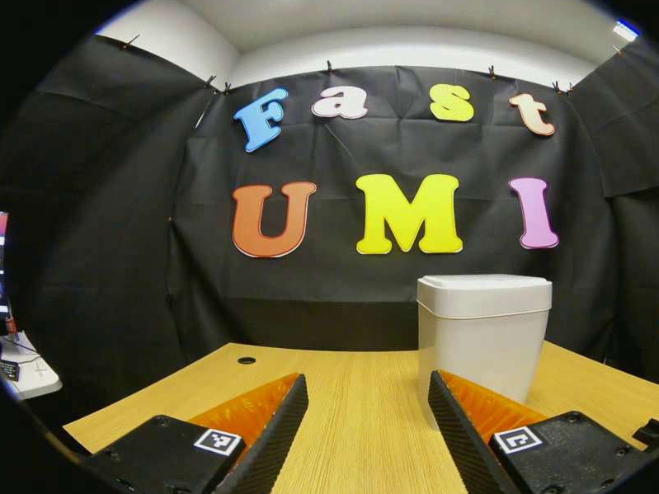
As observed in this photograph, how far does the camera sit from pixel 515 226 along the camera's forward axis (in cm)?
71.3

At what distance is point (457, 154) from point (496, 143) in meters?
0.180

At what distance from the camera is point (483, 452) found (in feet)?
0.165

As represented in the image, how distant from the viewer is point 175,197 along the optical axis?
862 millimetres

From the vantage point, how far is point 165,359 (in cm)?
72.6

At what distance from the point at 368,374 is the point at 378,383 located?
0.174 ft

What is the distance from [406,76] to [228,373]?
1373 millimetres

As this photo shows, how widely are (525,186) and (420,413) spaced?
86.7 cm

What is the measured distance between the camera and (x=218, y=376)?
0.517 m

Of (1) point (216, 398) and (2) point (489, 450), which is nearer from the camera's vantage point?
(2) point (489, 450)

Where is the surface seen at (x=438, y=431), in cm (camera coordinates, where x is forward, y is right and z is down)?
(28.5, 15.5, 32.3)

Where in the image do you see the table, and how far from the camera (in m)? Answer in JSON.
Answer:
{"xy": [359, 459], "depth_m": 0.241}

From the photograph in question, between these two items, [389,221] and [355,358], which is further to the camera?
[389,221]

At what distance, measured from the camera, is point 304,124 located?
0.892m

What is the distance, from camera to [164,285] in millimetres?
792

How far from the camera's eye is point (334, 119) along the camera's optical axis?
2.896 feet

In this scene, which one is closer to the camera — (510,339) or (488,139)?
(510,339)

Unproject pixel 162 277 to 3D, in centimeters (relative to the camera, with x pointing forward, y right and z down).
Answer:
(78.9, -59.6, 10.3)
